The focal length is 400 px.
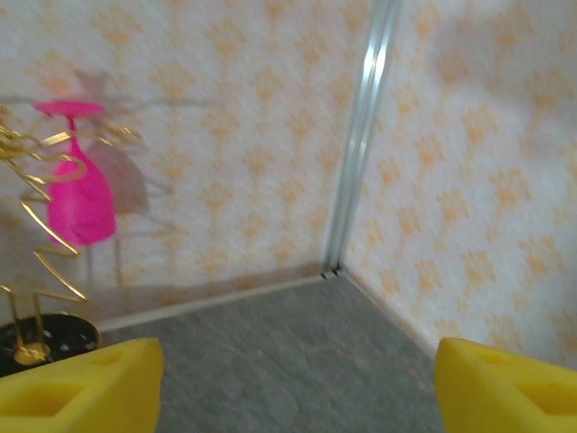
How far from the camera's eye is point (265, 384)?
538 millimetres

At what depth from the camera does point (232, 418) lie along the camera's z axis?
488mm

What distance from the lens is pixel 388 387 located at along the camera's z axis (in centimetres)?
55.6

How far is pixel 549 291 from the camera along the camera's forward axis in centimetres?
47.5

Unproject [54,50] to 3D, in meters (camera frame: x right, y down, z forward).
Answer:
(-0.280, -0.199, 0.479)

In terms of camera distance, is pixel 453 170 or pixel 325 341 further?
pixel 325 341

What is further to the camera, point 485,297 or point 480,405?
point 485,297

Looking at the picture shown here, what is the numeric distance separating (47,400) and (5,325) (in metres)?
0.588

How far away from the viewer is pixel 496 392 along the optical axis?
6.7 centimetres

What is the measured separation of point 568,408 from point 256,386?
508mm

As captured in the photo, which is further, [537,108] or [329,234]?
[329,234]

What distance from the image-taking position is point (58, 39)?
0.476m

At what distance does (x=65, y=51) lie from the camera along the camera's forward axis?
1.590 ft

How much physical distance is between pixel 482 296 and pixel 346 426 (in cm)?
25.5

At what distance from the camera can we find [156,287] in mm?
697

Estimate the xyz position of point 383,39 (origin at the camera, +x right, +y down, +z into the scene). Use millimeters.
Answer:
(158, -292, 651)

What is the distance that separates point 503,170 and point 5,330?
68.3 centimetres

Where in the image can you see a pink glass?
[78, 194]
